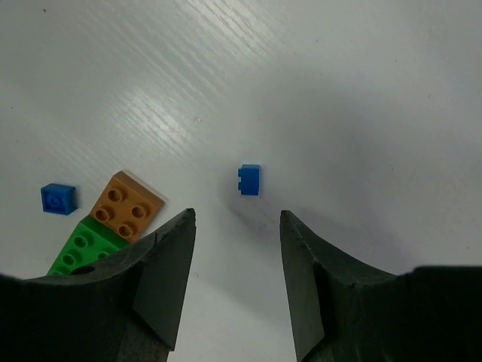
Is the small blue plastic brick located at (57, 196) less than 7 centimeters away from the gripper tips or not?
no

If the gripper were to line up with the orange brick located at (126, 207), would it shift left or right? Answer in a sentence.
For alignment with the orange brick located at (126, 207), the direction of travel is left.

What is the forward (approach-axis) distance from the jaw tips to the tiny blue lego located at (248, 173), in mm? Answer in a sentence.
The tiny blue lego located at (248, 173) lies ahead of the gripper tips, along the gripper axis, by 25 millimeters.

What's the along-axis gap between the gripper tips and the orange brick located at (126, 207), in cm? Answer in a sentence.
Moving straight along its axis, the tool tip reaches the level of the orange brick located at (126, 207) after 1.6 centimeters.

